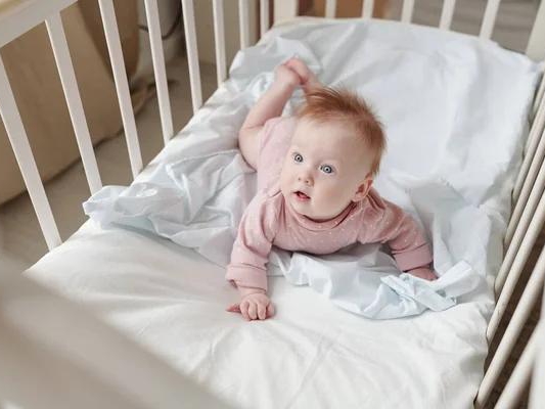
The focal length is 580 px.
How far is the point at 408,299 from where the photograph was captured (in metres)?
0.86

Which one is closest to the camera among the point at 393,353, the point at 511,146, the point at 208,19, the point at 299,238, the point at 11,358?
the point at 11,358

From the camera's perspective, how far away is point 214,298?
883mm

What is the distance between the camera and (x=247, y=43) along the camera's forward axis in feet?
4.54

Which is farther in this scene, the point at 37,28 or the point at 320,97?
the point at 37,28

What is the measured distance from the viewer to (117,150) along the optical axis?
5.30 feet

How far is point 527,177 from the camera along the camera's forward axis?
101cm

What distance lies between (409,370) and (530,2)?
1.58 metres

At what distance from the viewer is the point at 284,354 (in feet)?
2.55

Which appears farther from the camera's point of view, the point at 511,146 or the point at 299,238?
the point at 511,146

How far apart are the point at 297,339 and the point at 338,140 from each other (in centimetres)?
29

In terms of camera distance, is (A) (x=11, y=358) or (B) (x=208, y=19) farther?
(B) (x=208, y=19)

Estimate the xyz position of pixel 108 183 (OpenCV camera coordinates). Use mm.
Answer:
(-428, -55, 1528)

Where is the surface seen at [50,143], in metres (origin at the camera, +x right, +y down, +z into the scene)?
(-0.55, -0.15, 1.44)

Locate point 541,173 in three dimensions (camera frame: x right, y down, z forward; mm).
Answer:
(408, -47, 879)

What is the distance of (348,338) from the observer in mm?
815

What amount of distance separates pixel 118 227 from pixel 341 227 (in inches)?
14.0

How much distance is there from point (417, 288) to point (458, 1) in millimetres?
1388

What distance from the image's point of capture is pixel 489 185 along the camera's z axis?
104 centimetres

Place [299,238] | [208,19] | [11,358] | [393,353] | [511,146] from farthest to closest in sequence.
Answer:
[208,19], [511,146], [299,238], [393,353], [11,358]

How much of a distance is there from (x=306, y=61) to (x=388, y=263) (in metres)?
0.57

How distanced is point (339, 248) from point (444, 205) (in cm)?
22

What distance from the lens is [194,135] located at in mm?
1138
